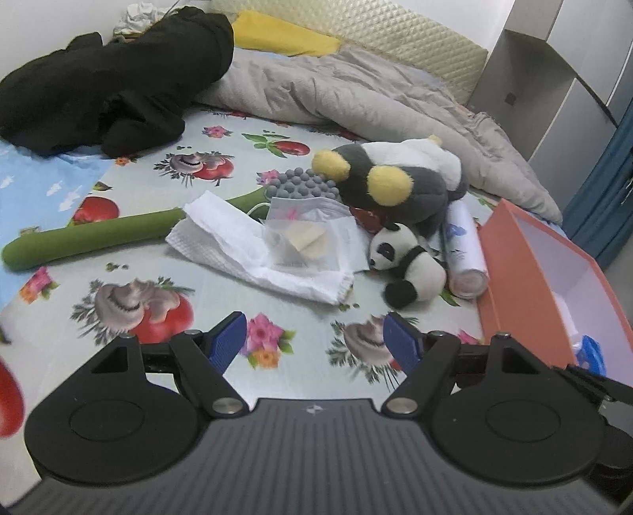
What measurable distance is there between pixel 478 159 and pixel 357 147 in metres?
0.441

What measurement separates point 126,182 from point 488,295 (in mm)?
532

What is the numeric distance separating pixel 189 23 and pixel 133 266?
460 millimetres

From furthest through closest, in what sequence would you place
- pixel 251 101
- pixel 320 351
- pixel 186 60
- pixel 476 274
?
pixel 251 101 → pixel 186 60 → pixel 476 274 → pixel 320 351

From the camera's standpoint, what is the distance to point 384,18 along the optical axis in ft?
4.514

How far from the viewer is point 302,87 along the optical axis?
0.570m

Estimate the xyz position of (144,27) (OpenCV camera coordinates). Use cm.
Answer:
(-94.2, -121.9, 107.7)

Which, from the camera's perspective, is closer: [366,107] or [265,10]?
[366,107]

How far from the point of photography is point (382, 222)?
0.382 m

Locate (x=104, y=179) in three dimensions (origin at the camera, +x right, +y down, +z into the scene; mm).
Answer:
(-296, -96, 329)

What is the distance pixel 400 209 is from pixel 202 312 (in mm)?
264

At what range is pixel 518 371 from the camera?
72mm

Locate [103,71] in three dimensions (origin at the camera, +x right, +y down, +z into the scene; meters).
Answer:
(-0.338, -0.280, 0.314)

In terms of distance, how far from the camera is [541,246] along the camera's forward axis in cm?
43.4

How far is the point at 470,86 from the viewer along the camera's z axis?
161.8 cm

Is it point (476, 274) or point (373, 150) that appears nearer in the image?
point (476, 274)

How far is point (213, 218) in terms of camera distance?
295 mm

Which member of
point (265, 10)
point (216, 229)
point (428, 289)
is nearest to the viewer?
point (216, 229)

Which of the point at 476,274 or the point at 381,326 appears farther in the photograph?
the point at 476,274

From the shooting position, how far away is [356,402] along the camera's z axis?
6.1 centimetres

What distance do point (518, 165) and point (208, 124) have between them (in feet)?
3.434

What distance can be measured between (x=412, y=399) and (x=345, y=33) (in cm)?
194.2

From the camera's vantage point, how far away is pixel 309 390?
0.771 ft
